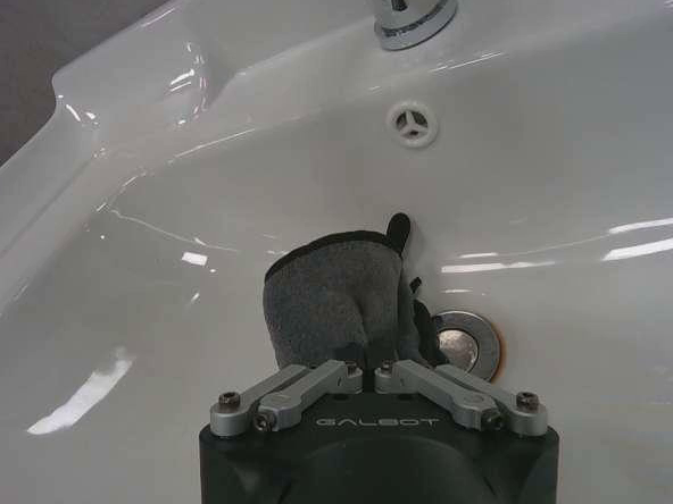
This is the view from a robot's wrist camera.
depth reading for pixel (604, 433) (centimetres):
19.9
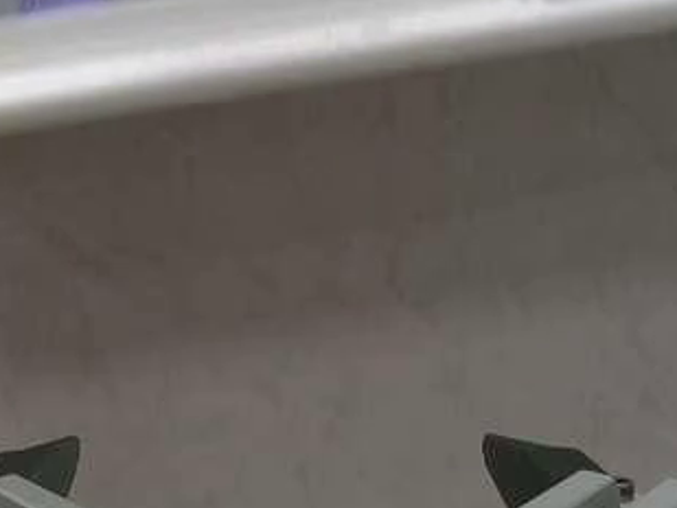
depth reading for the white cabinet at pixel (257, 42) (centimetres):
33.3
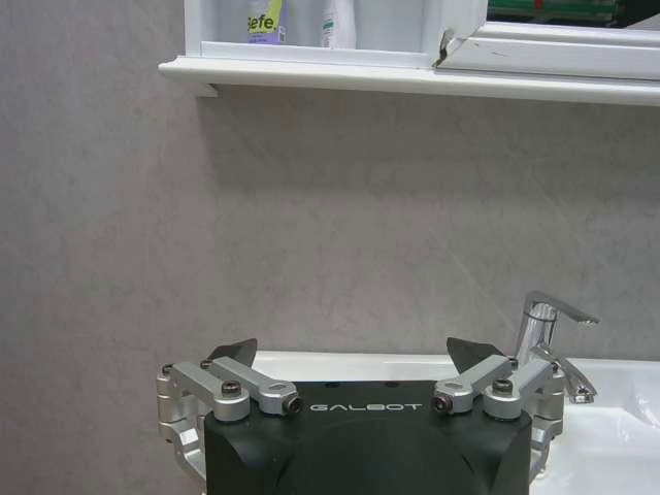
depth reading for the tap at pixel (545, 336) (centimetres):
52.7
